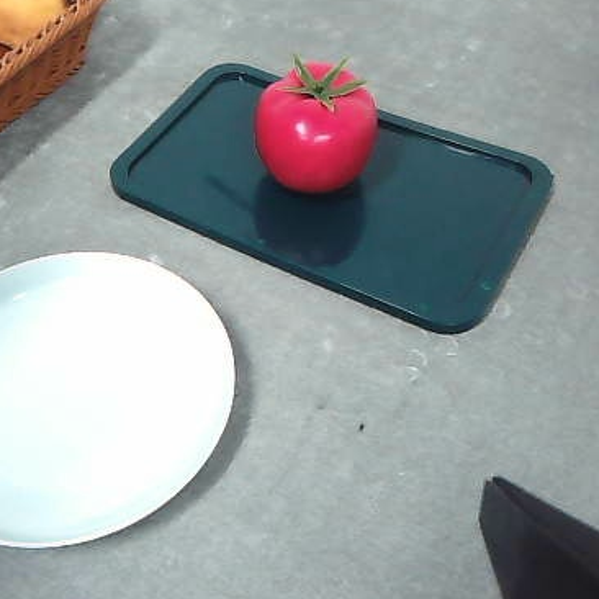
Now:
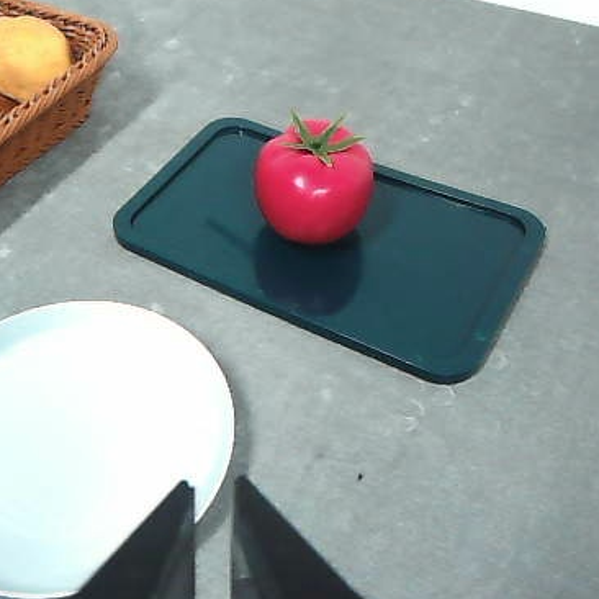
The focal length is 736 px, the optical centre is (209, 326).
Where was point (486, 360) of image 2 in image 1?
[491, 310]
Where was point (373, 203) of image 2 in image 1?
[377, 151]
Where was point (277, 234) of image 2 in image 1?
[278, 183]
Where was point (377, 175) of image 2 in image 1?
[381, 122]
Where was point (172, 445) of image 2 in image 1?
[172, 397]
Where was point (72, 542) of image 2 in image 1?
[72, 492]
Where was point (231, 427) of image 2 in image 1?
[232, 379]
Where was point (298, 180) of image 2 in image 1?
[300, 126]
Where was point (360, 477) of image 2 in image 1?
[362, 427]
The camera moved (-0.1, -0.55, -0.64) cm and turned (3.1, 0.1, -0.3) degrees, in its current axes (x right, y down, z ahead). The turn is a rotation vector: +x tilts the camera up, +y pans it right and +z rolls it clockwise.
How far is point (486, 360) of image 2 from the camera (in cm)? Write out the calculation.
Same point in image 1: (491, 310)
Lens distortion: small
Without the rotation = (491, 310) rotated by (-3.1, -0.1, 0.3) degrees = (490, 351)
Parallax in y = 351 - 360 = -9 px, too small to triangulate
Depth by eye ≈ 44.0 cm
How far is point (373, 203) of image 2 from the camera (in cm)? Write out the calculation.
Same point in image 1: (377, 151)
Lens distortion: small
Without the rotation = (377, 151) rotated by (-3.1, -0.1, 0.3) degrees = (375, 194)
Parallax in y = 194 - 203 = -9 px, too small to triangulate
Depth by eye ≈ 52.9 cm
